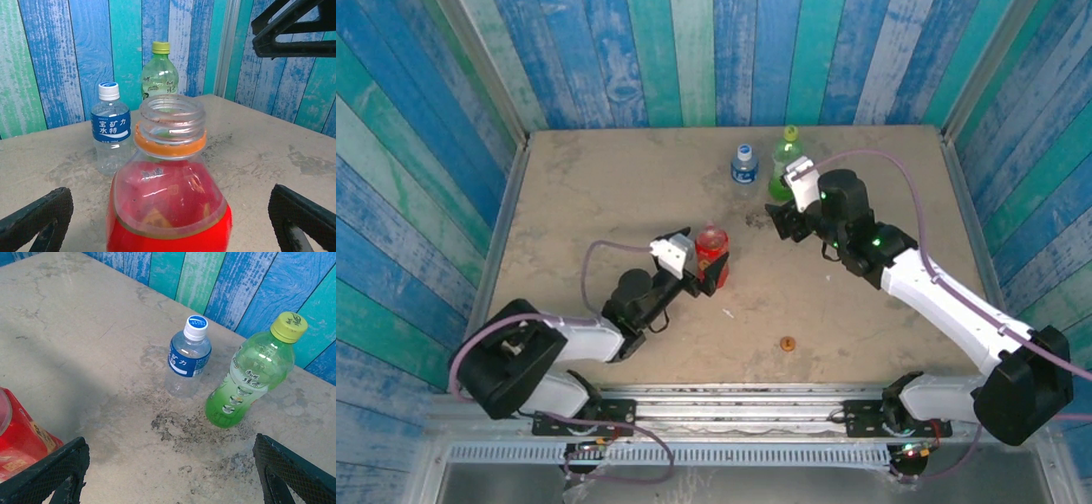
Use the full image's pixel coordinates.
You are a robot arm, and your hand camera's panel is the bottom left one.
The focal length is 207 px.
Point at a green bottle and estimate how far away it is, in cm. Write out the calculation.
Location: (251, 378)
Endpoints: (237, 350), (275, 387)
Apparent size = √((275 − 237)² + (387 − 350)²) = 53 px
Actual size ≈ 6.2 cm
Distance = focal length × actual size / apparent size = 207 × 6.2 / 53 = 24.2 cm
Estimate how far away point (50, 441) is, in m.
0.234
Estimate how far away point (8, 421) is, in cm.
15.7
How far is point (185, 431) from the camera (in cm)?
35.4
